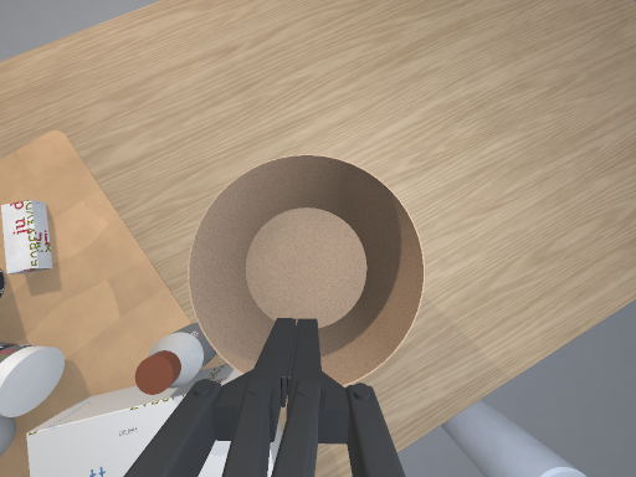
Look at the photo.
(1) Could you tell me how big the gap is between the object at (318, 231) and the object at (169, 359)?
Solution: 47 millimetres
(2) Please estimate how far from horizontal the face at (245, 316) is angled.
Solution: 88°
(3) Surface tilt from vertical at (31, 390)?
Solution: 0°
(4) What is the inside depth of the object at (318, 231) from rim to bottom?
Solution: 141 millimetres
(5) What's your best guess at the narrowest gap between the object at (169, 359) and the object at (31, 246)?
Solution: 174 millimetres
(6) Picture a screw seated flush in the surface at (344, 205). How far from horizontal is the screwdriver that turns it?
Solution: 3°
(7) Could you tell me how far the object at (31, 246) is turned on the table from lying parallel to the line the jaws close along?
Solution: 77°
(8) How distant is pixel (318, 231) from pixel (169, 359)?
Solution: 198 millimetres
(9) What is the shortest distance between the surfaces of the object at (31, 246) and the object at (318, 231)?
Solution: 224 millimetres
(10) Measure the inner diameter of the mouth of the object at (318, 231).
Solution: 161 millimetres
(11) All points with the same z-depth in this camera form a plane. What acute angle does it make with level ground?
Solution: 7°
